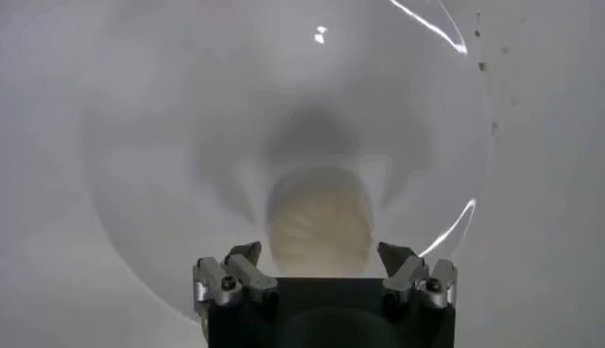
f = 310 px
What is the distance between the camera and point column 29, row 80? Measure in centimeters. Reply in plain English.
Answer:
It's about 23.4 cm away.
Which one's nearer, point column 118, row 224 or point column 522, row 302? Reply in plain English.
Answer:
Point column 118, row 224 is in front.
Is point column 125, row 77 farther from the camera than point column 462, row 206, or is it the other way around? Reply in plain English.
Answer:
I think point column 462, row 206.
What's the distance from my viewpoint to point column 308, row 150? Measure in centimeters. Reply in plain English.
Answer:
Its depth is about 25.6 cm.
From where this photo was taken, how far away is point column 273, row 114? Measure in centimeters. Reply in plain English.
Answer:
The camera is 25.1 cm from point column 273, row 114.
